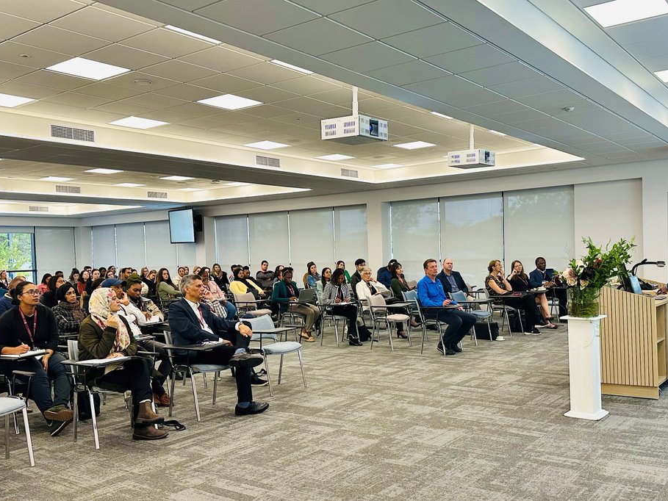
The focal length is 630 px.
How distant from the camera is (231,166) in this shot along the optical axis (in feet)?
39.7

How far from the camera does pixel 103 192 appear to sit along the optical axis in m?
17.2

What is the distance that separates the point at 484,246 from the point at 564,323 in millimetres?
3720

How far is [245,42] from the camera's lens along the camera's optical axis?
5.07 metres

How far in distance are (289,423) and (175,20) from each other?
11.3ft

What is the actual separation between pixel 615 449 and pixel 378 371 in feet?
12.4

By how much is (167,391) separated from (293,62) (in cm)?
383

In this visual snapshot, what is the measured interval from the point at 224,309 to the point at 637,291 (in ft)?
15.7

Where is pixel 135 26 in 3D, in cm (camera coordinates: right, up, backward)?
(-176, 200, -573)

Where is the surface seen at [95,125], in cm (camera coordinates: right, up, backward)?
(-359, 188, -975)

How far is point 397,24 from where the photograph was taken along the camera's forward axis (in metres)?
4.76

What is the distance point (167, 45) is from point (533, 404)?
194 inches

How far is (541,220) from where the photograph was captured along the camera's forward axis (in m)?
14.3

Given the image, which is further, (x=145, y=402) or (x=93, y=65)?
(x=93, y=65)

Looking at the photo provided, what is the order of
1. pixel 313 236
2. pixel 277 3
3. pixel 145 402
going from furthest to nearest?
pixel 313 236
pixel 145 402
pixel 277 3

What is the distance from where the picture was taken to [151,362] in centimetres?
616

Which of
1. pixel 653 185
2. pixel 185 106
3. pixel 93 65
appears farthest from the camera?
pixel 653 185

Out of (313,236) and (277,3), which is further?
(313,236)

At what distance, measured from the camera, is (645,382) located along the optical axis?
5936mm

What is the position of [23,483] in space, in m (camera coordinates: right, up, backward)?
(-2.12, -1.59, -4.43)

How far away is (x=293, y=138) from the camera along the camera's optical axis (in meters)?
11.3

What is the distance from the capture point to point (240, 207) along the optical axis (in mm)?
20129

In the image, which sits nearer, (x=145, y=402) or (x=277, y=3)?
(x=277, y=3)
